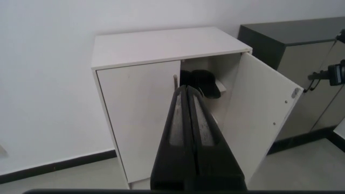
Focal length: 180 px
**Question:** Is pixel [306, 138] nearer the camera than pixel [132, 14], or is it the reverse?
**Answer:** pixel [132, 14]

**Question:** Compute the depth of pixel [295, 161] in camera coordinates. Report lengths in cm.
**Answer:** approx. 120.4 cm

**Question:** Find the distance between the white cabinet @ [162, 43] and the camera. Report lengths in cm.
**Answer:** approx. 56.7 cm

